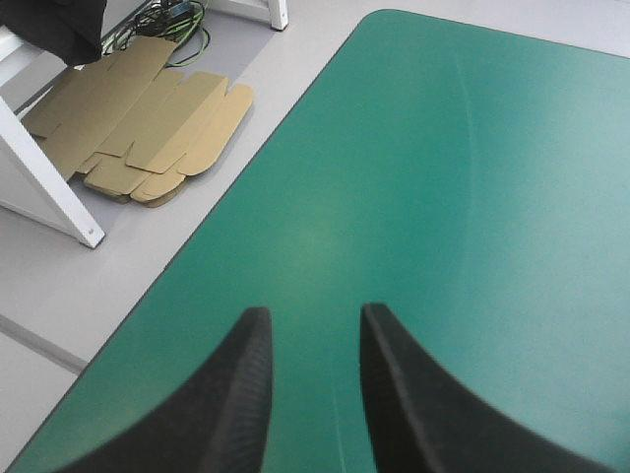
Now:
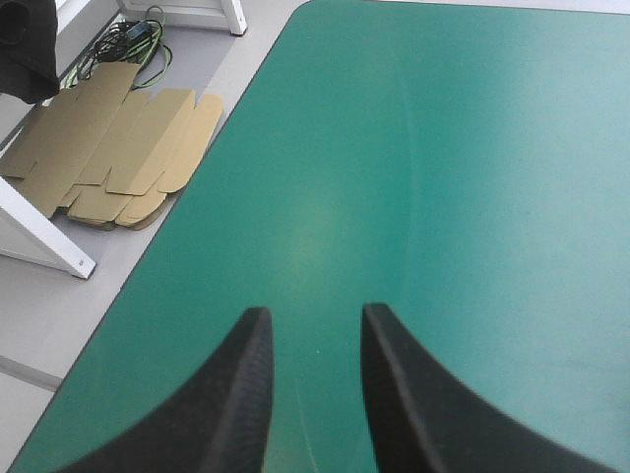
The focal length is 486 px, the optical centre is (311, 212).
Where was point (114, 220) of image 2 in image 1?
[130, 194]
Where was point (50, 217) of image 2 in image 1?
[67, 180]
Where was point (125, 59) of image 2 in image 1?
[163, 36]
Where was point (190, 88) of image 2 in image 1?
[223, 74]
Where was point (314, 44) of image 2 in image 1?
[379, 55]
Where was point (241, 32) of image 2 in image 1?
[281, 27]
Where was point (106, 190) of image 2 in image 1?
[126, 163]
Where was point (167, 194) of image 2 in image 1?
[186, 177]
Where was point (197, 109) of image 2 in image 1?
[227, 97]
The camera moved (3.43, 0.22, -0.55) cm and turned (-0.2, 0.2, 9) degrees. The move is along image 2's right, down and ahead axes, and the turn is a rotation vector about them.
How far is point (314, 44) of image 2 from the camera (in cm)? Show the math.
Match in image 1: (379, 55)
Lens distortion: small
With the camera's turn undone = (379, 55) rotated by (0.2, -0.2, -9) degrees = (352, 45)
Disparity in x = 352 - 314 = 38 px
Pixels from centre = 352 - 311 = 41 px
Depth = (focal length × move right - pixels from centre × move ahead) / disparity = (486 × 3.43 - 41 × (-0.55)) / 38 = (1666.98 - (-22.55)) / 38 = 1689.53 / 38 = 44.5 cm
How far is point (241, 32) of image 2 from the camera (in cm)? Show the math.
Match in image 1: (281, 27)
Lens distortion: small
With the camera's turn undone = (281, 27) rotated by (0.2, -0.2, -9) degrees = (251, 32)
Disparity in x = 251 - 241 = 10 px
Pixels from centre = 251 - 311 = -60 px
Depth = (focal length × move right - pixels from centre × move ahead) / disparity = (486 × 3.43 - (-60) × (-0.55)) / 10 = (1666.98 - 33) / 10 = 1633.98 / 10 = 163.4 cm
